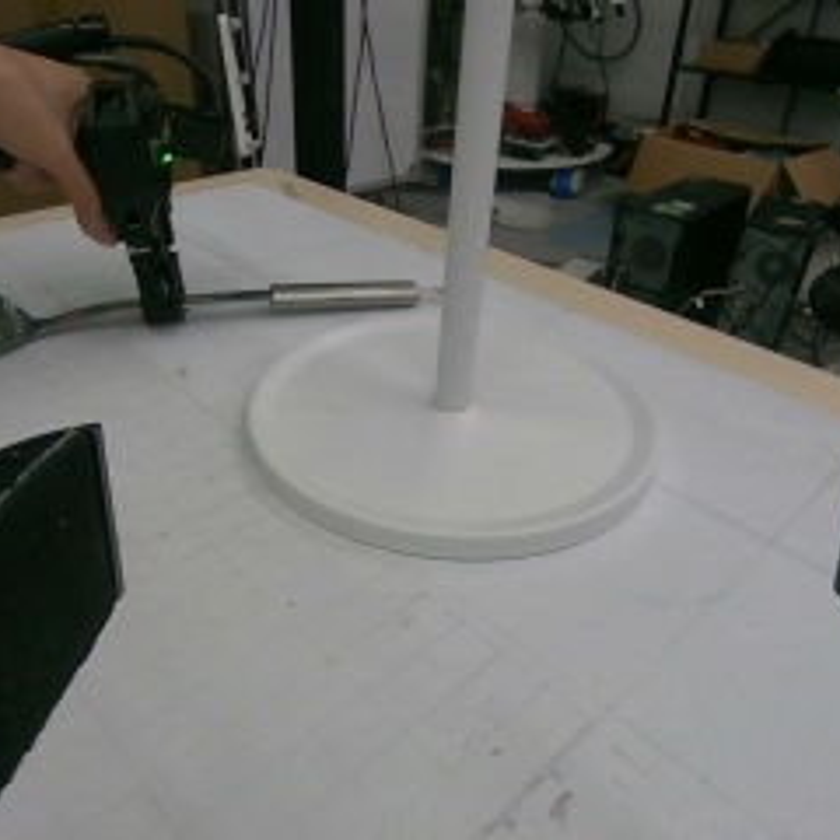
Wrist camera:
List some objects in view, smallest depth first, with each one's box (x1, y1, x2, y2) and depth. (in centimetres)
- white round stand: [248, 315, 654, 560], 36.2 cm
- black computer tower: [718, 196, 826, 350], 164.7 cm
- black computer tower: [598, 178, 749, 326], 166.8 cm
- cardboard box: [696, 38, 770, 74], 288.5 cm

